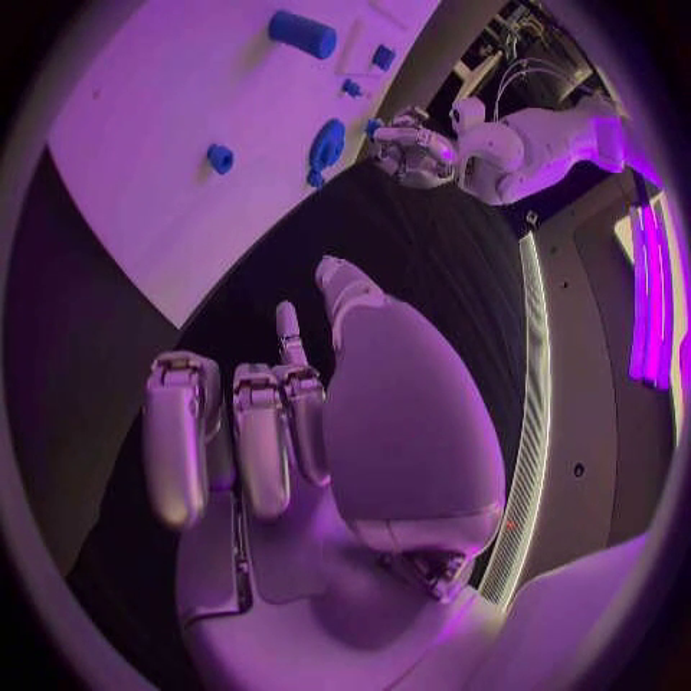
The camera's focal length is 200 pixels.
**Question:** Find the depth of point [288, 195]. [inches]
**Answer:** about 8.9 inches

**Question:** Based on this photo, what's the distance between point [292, 170] and point [215, 285] in inches?
**Answer:** about 5.7 inches

**Question:** Determine the additional camera distance of point [215, 285] over point [255, 150]. [inches]
**Answer:** about 3.2 inches

